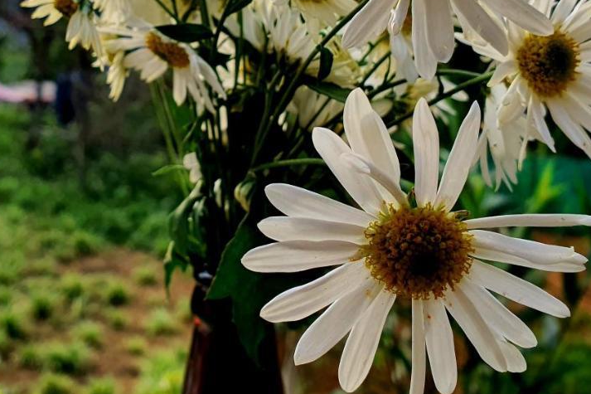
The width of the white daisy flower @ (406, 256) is 3 inches.
